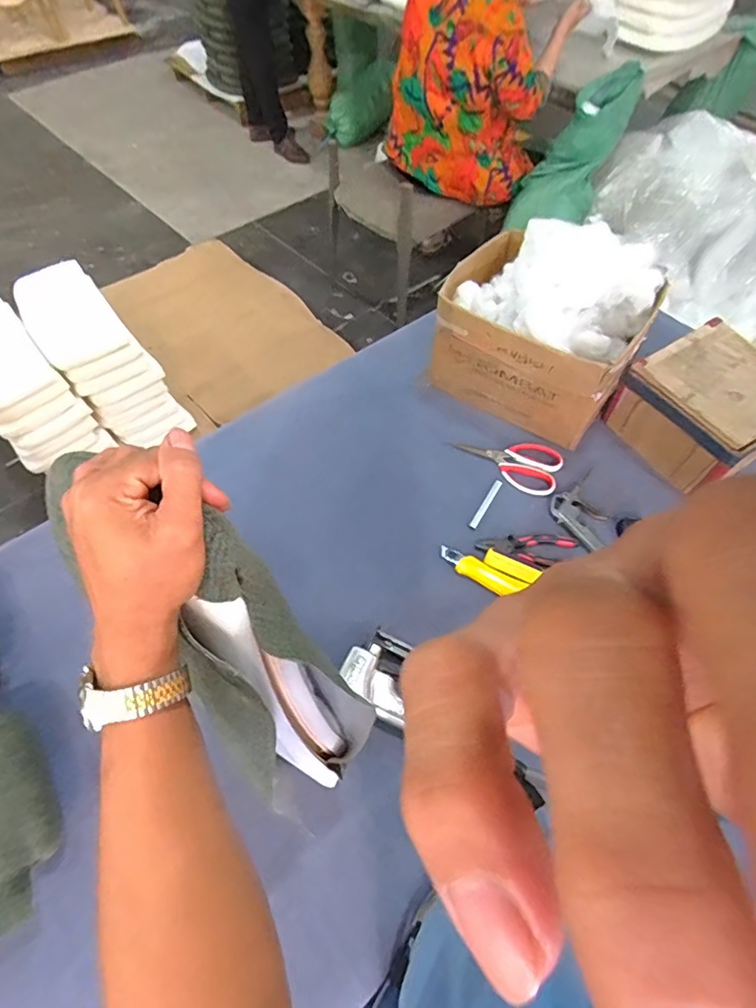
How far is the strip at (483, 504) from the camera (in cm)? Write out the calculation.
Opposite edges: (500, 480), (470, 529)
True span parallel to the image plane ≈ 9.1 cm
Span in the image = √((500 − 470)² + (529 − 480)²) = 57 px
Focal length ≈ 520 px
Distance = focal length × true span ÷ span in the image = 520 × 9.1 ÷ 57 = 83.0 cm
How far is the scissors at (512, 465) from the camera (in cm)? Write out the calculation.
Opposite edges: (452, 443), (560, 469)
True span parallel to the image plane ≈ 18.6 cm
Span in the image = √((560 − 452)² + (469 − 443)²) = 111 px
Distance = focal length × true span ÷ span in the image = 520 × 18.6 ÷ 111 = 87.1 cm
